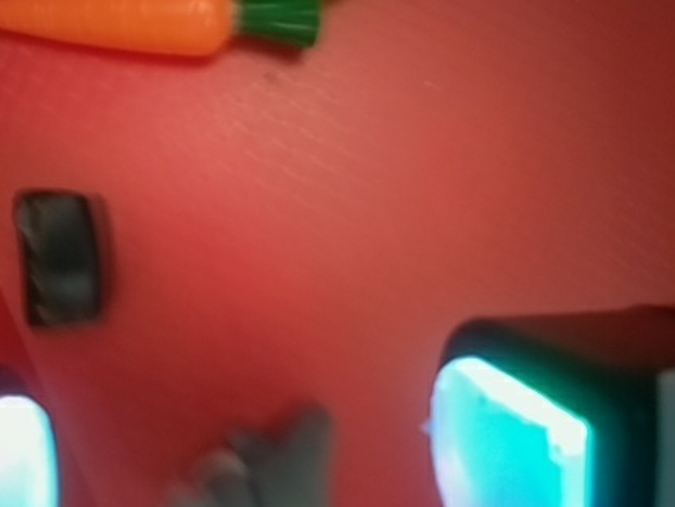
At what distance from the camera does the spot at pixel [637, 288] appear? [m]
0.244m.
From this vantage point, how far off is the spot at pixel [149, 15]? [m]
0.162m.
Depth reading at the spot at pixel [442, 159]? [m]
0.217m.
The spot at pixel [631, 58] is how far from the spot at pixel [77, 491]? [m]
0.288m.
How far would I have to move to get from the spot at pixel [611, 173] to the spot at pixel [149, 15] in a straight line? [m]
0.197m.
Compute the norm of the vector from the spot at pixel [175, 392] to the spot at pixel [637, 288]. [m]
0.200m.
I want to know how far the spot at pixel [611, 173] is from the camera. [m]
0.235m.
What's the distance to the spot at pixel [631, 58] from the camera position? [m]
0.232m.
